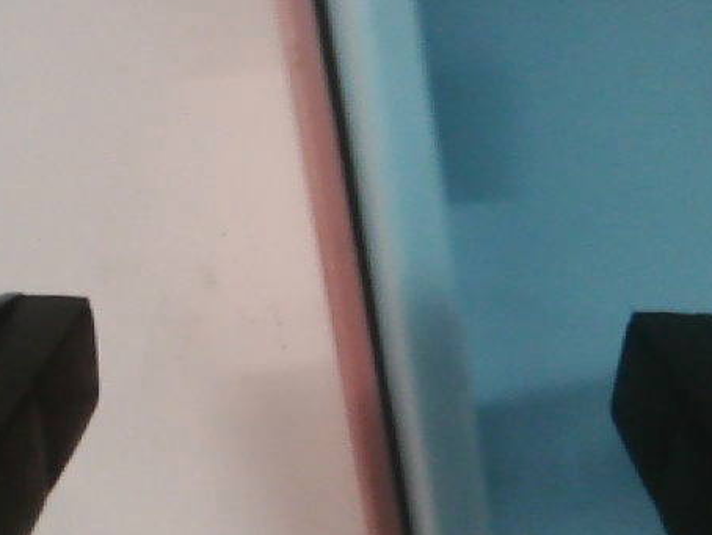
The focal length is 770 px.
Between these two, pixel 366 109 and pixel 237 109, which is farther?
pixel 237 109

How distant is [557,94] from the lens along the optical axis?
0.650ft

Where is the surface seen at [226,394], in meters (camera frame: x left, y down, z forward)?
(0.037, 0.036, 0.228)

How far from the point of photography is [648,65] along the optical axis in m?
0.195

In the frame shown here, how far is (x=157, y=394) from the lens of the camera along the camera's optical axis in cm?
22.5

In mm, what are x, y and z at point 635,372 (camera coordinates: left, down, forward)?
(-39, 14, 110)

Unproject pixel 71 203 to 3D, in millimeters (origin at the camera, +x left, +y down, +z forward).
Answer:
(78, -18, 211)

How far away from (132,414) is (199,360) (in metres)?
0.024

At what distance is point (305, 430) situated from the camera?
0.770ft

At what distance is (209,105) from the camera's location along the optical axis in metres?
0.210

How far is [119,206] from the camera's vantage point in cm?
21.3

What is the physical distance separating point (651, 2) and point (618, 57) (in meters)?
0.016

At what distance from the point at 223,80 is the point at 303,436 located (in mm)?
106

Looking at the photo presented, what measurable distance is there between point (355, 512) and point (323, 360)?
4.8 cm

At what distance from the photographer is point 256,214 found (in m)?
0.219

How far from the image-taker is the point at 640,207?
20.1cm

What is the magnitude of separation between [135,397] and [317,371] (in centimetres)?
5.2

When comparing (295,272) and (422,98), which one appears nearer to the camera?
(422,98)

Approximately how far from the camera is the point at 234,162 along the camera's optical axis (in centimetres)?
21.5

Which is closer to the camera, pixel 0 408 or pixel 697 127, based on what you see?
pixel 0 408

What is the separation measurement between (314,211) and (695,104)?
0.340 feet
